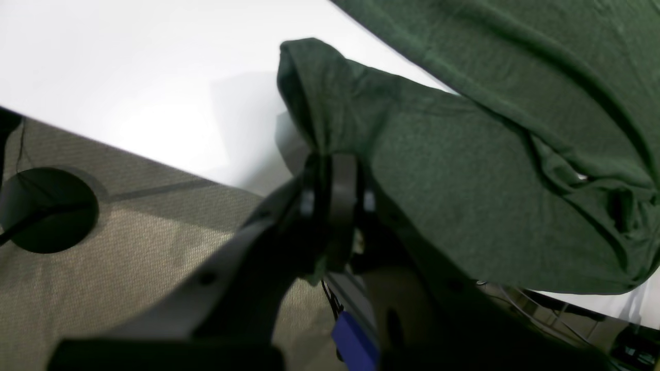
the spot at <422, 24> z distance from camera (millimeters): 192
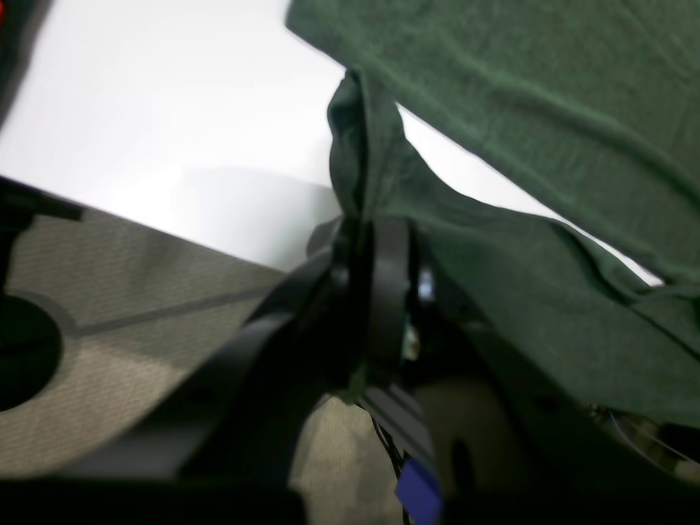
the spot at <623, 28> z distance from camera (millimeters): 252
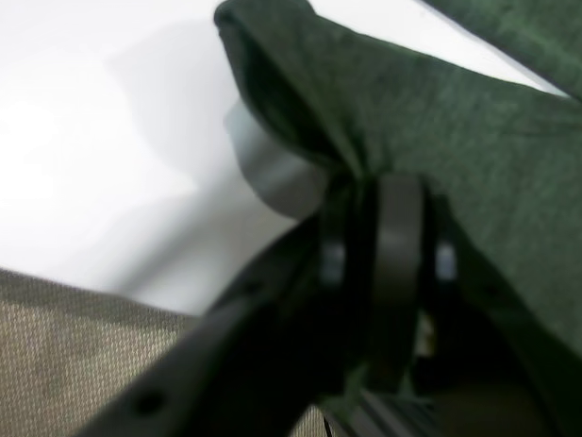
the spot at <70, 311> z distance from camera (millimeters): 804
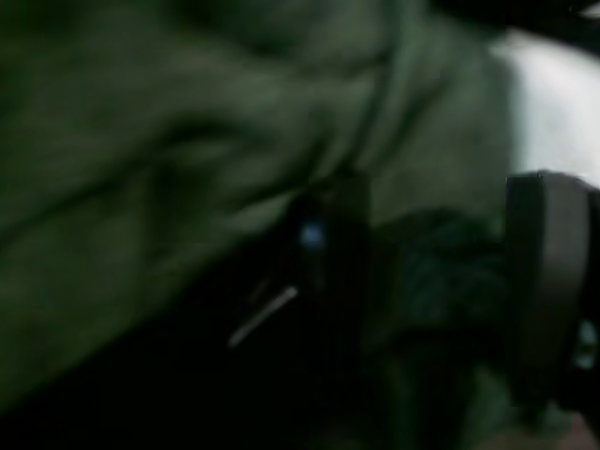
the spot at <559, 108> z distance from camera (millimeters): 191
